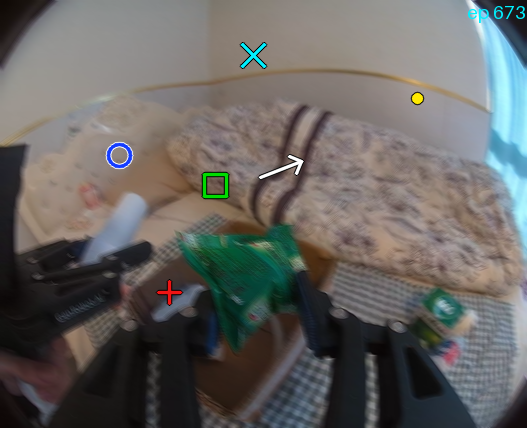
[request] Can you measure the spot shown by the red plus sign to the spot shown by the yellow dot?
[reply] 133.7cm
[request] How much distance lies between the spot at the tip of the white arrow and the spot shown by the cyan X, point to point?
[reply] 106.3cm
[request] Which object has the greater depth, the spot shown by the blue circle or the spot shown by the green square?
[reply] the spot shown by the blue circle
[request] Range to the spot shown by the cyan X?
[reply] 109.7cm
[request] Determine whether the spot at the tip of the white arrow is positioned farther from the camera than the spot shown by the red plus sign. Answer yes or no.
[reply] yes
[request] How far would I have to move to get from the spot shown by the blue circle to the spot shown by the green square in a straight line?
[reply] 73.4cm
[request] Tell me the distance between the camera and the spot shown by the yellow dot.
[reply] 71.2cm
